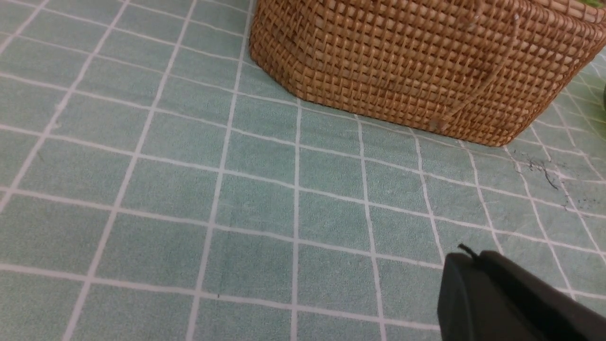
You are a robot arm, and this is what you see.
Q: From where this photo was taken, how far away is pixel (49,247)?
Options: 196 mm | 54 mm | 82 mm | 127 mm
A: 196 mm
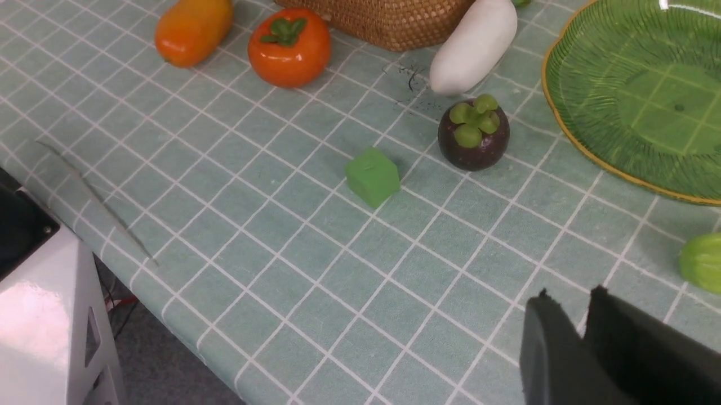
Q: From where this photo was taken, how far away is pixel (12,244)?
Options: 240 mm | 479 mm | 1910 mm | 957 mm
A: 479 mm
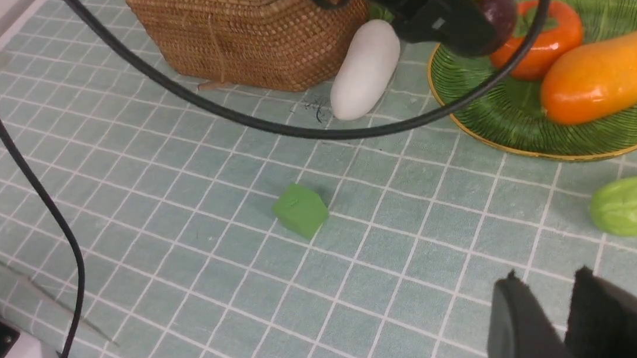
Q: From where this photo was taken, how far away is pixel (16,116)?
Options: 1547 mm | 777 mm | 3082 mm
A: 777 mm
